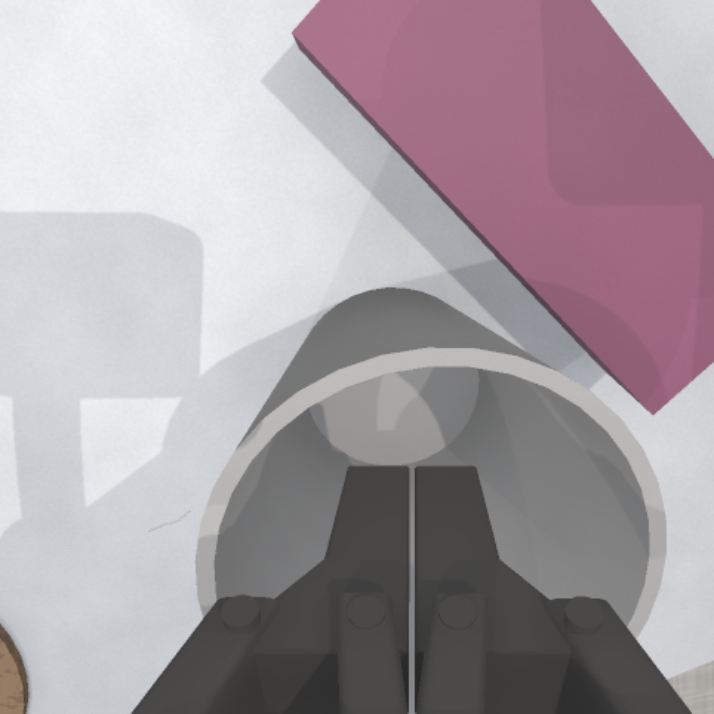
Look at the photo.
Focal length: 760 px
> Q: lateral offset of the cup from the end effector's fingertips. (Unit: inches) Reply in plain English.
The lateral shift required before the jaws line up with the cup is 1 in right.
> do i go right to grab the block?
Yes.
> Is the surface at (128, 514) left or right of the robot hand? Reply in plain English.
Aligning the TCP with the surface at (128, 514) requires a shift to the left.
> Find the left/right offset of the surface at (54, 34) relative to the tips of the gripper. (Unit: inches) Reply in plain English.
The arm's lateral step to align the jaws with the surface at (54, 34) is 3 in left.
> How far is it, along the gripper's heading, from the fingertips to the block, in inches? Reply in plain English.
The approach-axis offset between the TCP and the block is 3 in.
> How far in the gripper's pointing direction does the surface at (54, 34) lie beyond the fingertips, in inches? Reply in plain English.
The forward distance from the fingertips along the tool axis to the surface at (54, 34) is 4 in.
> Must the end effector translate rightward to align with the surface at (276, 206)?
No.
